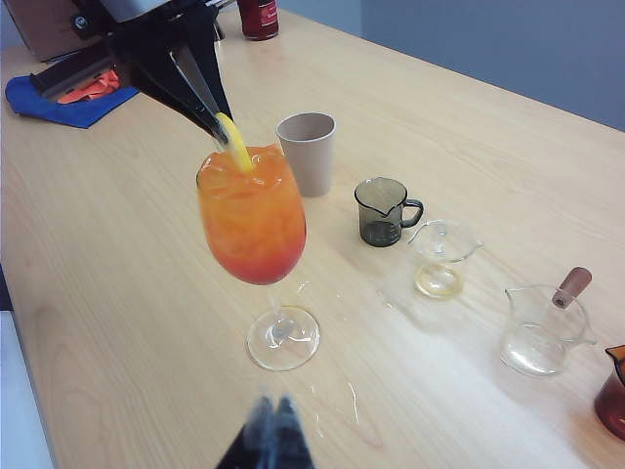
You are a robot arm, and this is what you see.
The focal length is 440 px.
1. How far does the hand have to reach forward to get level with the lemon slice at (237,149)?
The lemon slice at (237,149) is 22.9 cm ahead.
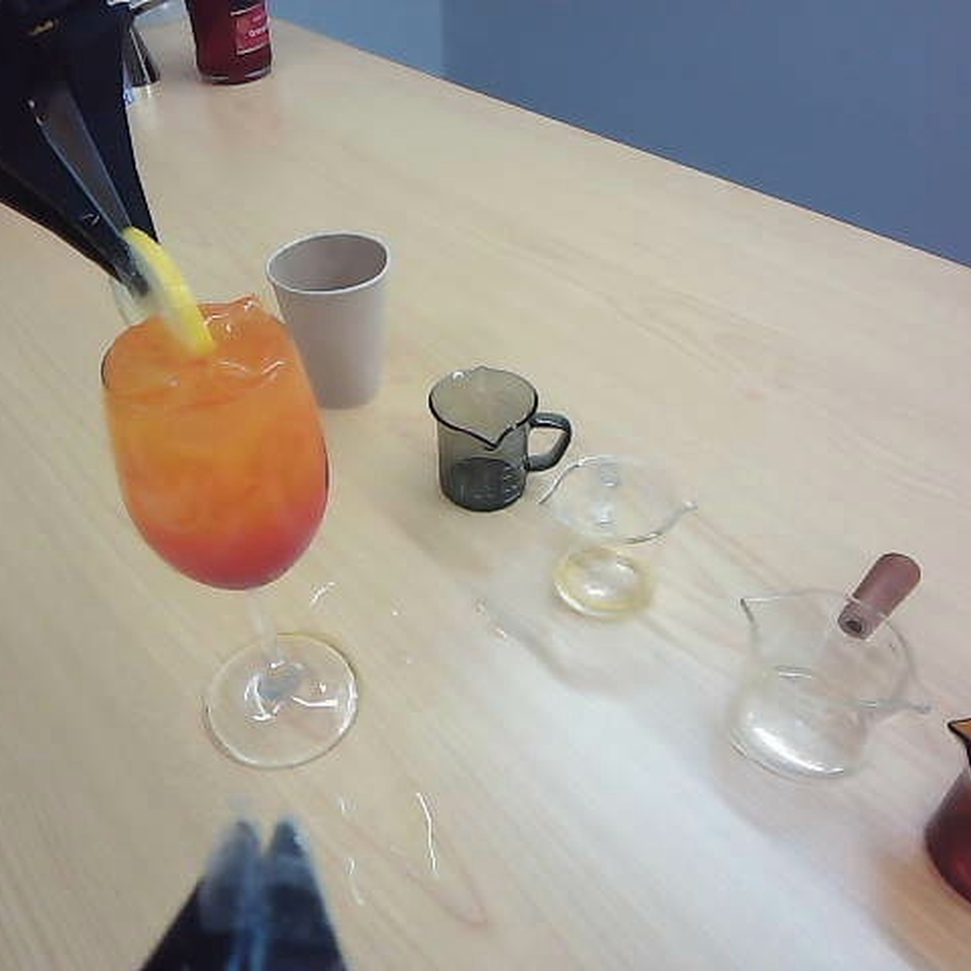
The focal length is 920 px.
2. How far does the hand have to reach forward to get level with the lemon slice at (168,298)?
The lemon slice at (168,298) is 22.9 cm ahead.
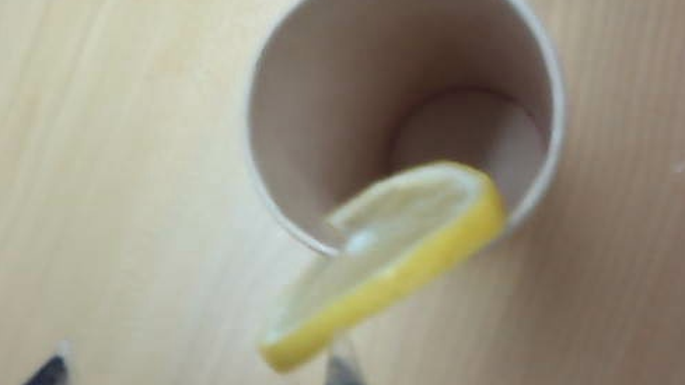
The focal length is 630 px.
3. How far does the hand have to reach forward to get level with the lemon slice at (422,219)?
The lemon slice at (422,219) is 4.1 cm ahead.
